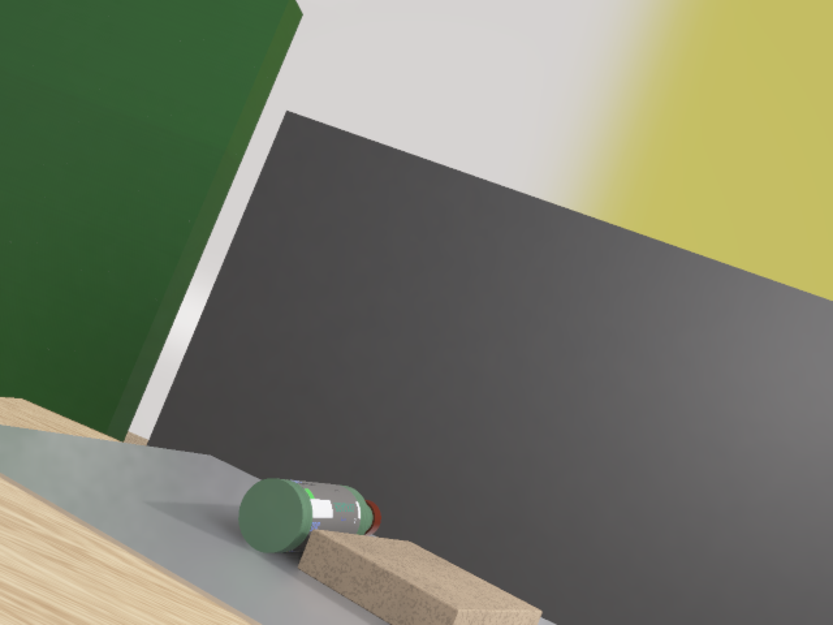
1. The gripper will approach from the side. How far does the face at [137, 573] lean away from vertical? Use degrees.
90
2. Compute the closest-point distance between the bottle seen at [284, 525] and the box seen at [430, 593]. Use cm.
0.6
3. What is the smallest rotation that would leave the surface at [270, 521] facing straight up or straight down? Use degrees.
90
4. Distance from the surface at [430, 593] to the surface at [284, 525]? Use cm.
11.6
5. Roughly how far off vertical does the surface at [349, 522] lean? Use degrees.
13
